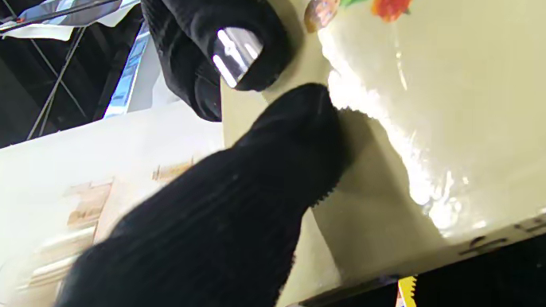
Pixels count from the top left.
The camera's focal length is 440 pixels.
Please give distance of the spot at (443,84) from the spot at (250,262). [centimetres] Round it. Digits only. 5
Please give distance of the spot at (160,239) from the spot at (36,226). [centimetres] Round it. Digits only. 109
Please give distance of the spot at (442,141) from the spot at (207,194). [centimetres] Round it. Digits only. 5
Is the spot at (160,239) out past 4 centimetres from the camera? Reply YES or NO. YES.
